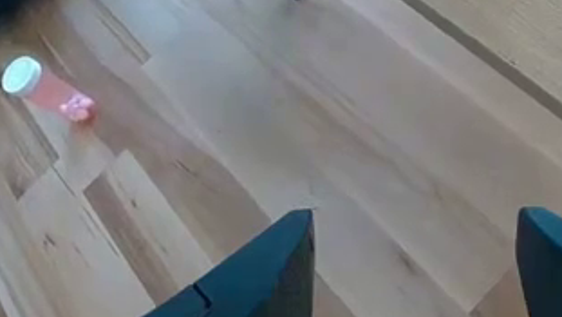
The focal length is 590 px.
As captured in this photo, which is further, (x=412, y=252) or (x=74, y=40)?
(x=74, y=40)

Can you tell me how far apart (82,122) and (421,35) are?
0.261 metres

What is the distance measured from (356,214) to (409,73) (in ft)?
0.308

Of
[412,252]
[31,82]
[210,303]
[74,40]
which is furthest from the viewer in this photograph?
[74,40]

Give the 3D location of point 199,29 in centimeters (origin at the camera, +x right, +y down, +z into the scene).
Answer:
(-5.8, -9.6, 44.5)

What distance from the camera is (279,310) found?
0.079m

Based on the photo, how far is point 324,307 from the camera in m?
0.329

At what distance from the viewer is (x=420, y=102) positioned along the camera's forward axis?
346mm

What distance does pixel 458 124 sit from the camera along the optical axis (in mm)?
331

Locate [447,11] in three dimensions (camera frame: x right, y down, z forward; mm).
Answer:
(57, -50, 191)

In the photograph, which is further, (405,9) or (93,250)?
(93,250)

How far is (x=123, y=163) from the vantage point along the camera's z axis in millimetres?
429

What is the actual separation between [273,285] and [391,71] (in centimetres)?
30.3

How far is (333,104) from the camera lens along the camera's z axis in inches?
14.64

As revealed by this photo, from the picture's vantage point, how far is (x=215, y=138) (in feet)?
1.322

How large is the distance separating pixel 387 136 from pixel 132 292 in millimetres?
187

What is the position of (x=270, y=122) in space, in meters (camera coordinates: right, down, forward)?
(-0.005, -0.024, 0.388)

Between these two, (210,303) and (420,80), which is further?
(420,80)

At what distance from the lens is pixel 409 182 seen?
1.090 feet

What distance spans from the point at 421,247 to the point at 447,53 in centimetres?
12.1

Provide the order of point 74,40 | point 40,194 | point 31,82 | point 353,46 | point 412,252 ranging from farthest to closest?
point 74,40, point 40,194, point 31,82, point 353,46, point 412,252

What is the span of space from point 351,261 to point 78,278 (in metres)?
0.189

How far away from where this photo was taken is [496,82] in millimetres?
330
